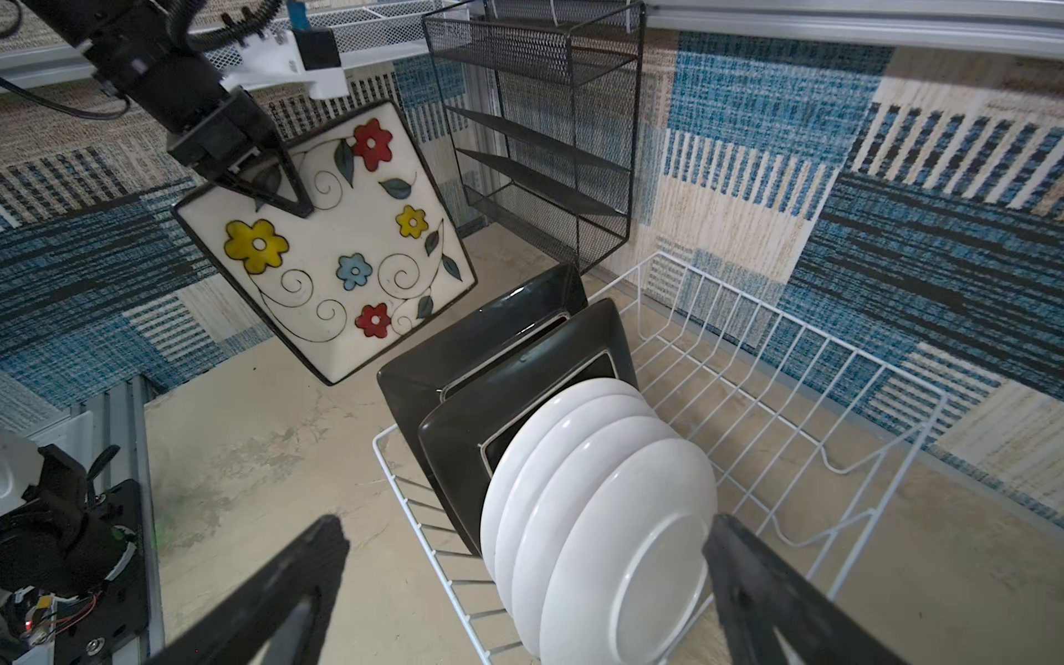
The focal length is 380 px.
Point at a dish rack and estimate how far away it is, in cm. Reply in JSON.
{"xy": [807, 419], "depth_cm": 46.8}
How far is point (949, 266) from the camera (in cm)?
37.0
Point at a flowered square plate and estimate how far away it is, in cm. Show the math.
Position in the image: (345, 275)
Endpoints: (244, 297), (440, 195)
Apparent size = √((440 - 244)² + (297 - 195)²) = 221 px
Real size ≈ 21.6 cm
Distance = focal length · real size / apparent size = 380 · 21.6 / 221 = 37.1 cm
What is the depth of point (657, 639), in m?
0.28
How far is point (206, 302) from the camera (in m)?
0.64
